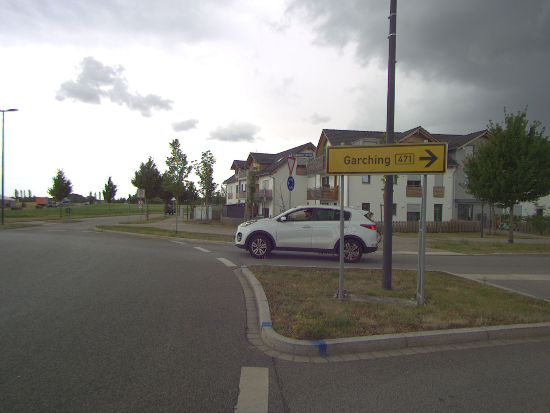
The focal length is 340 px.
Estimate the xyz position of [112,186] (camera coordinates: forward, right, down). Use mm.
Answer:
(53893, -26566, -3160)

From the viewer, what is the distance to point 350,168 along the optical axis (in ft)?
17.8

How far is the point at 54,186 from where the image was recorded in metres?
40.3

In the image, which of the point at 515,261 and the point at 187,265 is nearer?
the point at 187,265

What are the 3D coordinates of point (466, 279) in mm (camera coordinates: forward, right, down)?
(7222, 3951, 1454)

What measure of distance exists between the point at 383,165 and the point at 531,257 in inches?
386

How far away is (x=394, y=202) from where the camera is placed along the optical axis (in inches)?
1318

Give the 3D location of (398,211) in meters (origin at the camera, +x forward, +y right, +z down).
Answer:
(33.49, 11.90, 0.50)

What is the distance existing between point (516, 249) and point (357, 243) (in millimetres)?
7949

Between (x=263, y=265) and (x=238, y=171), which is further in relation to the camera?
(x=238, y=171)

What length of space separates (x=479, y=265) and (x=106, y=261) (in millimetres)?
10059

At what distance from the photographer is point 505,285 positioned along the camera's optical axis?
679 cm

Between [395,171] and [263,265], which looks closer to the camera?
[395,171]

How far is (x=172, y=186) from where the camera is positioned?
64.6 ft

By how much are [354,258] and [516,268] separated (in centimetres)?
418

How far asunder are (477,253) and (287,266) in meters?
8.75

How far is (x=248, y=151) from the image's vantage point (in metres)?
49.7

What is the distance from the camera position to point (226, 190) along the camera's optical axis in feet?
208

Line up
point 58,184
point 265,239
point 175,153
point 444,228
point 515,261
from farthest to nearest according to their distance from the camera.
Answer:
point 58,184
point 444,228
point 175,153
point 515,261
point 265,239

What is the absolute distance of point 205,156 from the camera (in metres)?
34.7

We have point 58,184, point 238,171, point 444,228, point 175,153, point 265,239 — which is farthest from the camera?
point 238,171

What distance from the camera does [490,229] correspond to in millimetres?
29785

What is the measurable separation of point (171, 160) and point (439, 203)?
2687 cm
